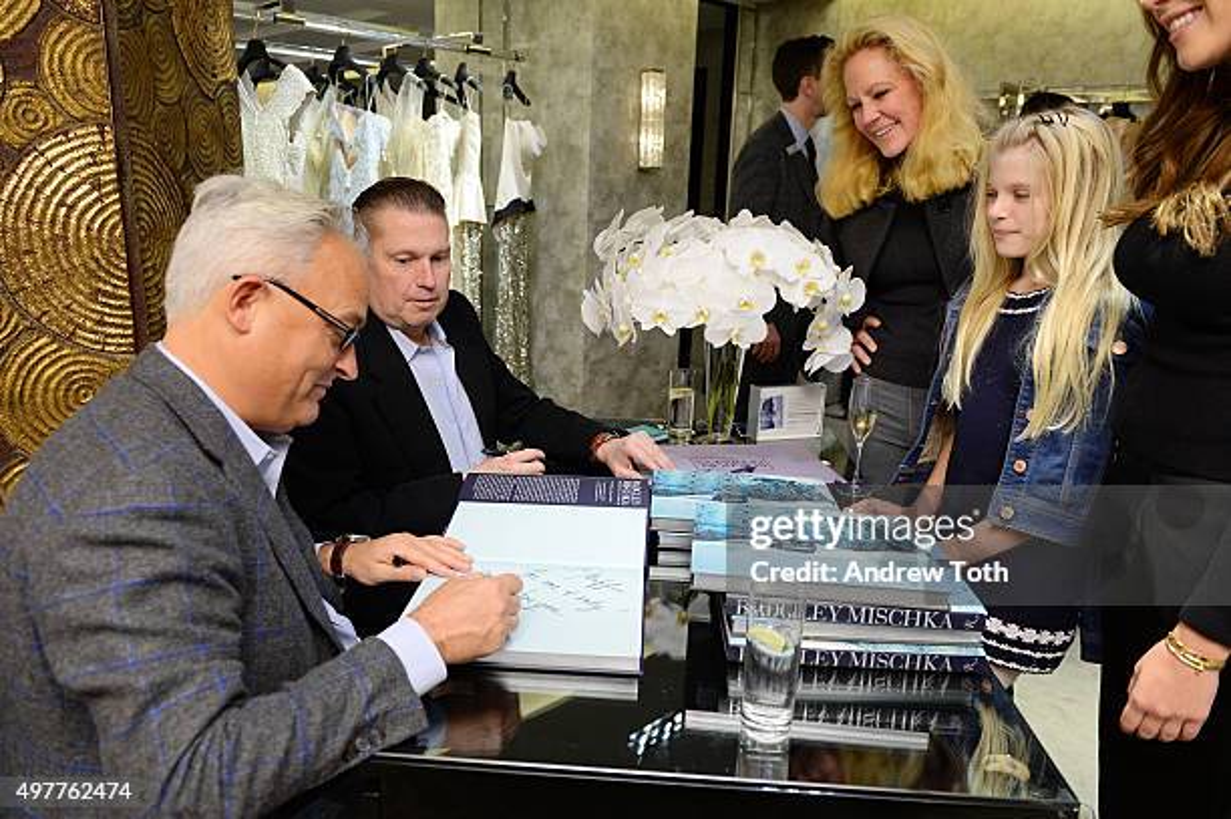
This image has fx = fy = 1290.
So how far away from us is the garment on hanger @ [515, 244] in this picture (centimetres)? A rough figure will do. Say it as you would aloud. Four hundred eighty centimetres.
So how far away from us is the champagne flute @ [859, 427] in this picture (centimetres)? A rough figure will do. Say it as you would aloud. Two hundred twenty-nine centimetres.
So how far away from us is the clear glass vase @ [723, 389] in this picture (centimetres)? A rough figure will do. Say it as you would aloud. Two hundred forty-four centimetres.
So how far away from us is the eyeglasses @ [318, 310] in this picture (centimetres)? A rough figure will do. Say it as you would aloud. One hundred forty-four centimetres.
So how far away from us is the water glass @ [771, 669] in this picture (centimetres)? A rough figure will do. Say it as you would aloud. One hundred thirty-seven centimetres.
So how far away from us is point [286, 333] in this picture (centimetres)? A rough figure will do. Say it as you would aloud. One hundred forty-three centimetres.
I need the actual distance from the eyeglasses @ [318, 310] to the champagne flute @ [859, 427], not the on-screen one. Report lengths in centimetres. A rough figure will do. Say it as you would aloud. One hundred fifteen centimetres.
